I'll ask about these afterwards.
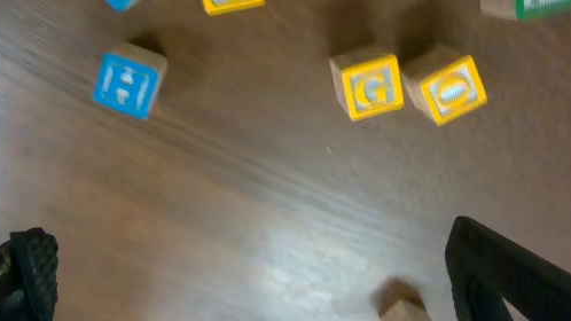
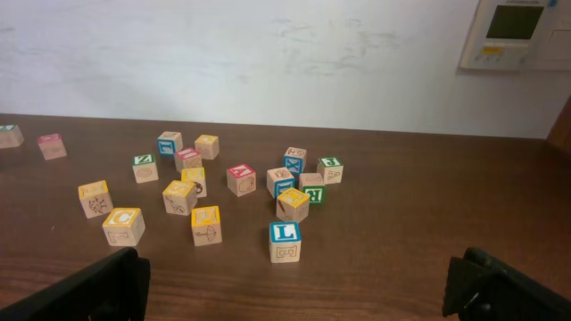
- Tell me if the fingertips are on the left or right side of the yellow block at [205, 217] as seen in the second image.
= right
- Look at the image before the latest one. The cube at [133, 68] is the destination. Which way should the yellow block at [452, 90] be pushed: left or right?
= left
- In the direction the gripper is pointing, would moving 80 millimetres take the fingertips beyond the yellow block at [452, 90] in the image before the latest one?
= no
